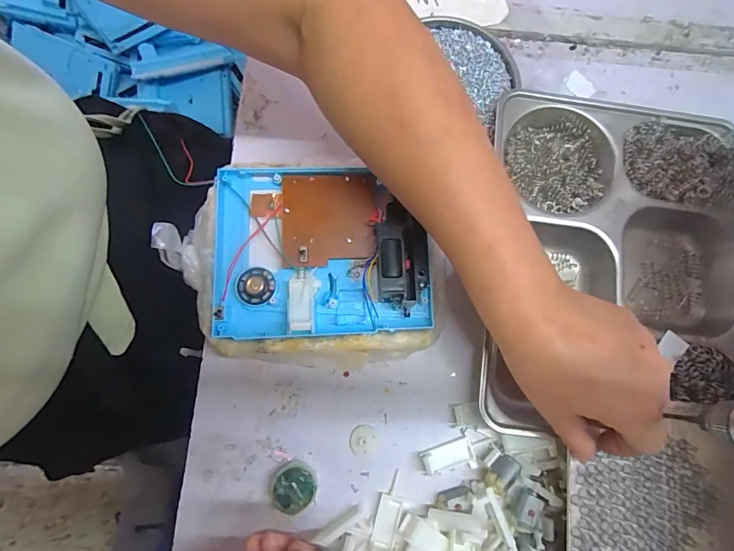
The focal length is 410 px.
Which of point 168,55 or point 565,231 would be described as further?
point 168,55

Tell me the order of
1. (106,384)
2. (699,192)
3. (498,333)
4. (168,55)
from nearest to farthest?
(498,333), (699,192), (106,384), (168,55)

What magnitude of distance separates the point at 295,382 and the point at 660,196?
13.56 inches

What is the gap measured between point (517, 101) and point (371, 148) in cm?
18.2

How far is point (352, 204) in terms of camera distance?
0.328m

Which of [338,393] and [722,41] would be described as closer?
[338,393]

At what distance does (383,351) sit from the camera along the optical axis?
0.311 meters

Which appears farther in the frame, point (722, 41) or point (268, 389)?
point (722, 41)

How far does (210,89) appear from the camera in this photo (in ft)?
2.494

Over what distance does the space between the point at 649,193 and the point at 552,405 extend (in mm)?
218

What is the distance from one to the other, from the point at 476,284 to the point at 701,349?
21.7 cm

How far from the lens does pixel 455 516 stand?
0.296 m

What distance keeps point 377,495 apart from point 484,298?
0.188 meters

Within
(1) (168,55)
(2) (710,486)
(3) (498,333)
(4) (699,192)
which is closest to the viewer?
(3) (498,333)

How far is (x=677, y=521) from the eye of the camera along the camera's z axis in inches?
10.64

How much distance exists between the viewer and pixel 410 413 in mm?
330

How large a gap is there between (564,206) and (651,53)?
0.212 meters

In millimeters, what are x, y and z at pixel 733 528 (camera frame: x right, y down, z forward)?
(263, 181, 276)

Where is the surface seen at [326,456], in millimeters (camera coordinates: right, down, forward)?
(-31, 143, 324)

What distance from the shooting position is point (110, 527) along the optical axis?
77.4 cm

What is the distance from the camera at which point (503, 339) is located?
236 mm

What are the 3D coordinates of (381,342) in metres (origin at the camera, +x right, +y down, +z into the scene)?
(0.012, 0.050, 0.306)

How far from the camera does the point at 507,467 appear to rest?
302 millimetres
